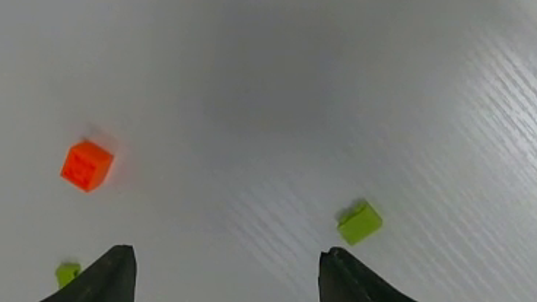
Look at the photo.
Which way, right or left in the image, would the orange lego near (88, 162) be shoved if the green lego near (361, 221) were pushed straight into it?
Left.

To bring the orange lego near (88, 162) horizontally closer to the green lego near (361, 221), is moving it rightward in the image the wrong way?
No.

